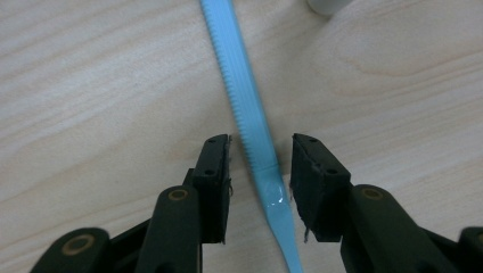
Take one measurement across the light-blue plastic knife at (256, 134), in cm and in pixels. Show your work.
True size ≈ 1.3 cm
Endpoints: (242, 139), (269, 131)
Size in pixels = √((269 − 242)² + (139 − 131)²) = 28 px
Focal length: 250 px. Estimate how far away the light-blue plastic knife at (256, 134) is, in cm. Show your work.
Distance from the camera = focal length × true size ÷ size in pixels = 250 × 1.3 ÷ 28 = 11.6 cm
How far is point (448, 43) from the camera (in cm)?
11.0
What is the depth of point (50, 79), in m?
0.11
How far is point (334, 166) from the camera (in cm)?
7.2
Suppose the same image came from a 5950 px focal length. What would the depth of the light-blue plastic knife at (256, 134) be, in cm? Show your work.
Distance from the camera = focal length × true size ÷ size in pixels = 5950 × 1.3 ÷ 28 = 276.2 cm
